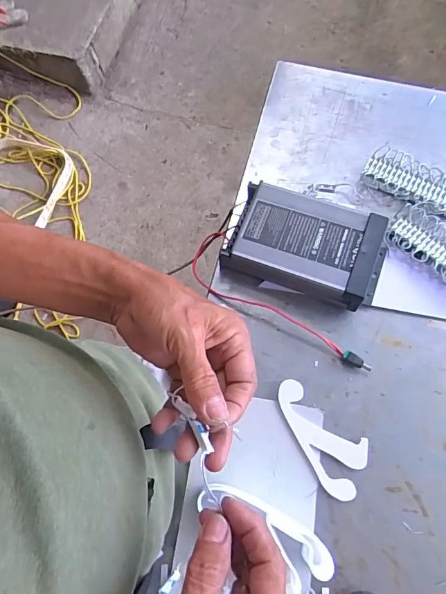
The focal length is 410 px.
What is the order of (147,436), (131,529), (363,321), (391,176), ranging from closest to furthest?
1. (131,529)
2. (147,436)
3. (363,321)
4. (391,176)

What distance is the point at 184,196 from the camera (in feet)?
4.721

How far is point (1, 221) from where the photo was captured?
31.9 cm

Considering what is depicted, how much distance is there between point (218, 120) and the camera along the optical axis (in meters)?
1.558

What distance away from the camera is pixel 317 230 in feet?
1.593

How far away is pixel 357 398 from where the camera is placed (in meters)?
0.469

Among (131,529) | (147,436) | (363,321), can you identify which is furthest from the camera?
(363,321)

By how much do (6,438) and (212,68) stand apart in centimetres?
174.6

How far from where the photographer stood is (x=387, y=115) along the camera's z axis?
23.58 inches

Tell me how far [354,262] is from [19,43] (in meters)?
1.552

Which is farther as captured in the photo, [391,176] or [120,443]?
[391,176]

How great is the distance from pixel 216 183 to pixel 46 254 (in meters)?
1.184

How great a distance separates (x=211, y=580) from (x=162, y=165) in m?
1.410

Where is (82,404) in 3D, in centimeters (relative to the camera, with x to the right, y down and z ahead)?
(-9.9, 7.5, 28.4)

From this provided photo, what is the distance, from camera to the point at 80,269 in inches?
12.22

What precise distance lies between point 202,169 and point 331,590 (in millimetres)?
1310

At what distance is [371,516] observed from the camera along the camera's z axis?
1.409ft

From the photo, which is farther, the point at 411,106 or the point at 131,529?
the point at 411,106

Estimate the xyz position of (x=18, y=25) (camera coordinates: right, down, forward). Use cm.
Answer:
(-72.8, -96.5, 144.6)

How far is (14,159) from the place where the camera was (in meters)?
1.473

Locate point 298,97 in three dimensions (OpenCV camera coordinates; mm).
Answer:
(114, -298, 609)

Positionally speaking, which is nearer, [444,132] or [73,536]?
[73,536]

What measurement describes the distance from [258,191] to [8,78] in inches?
60.06
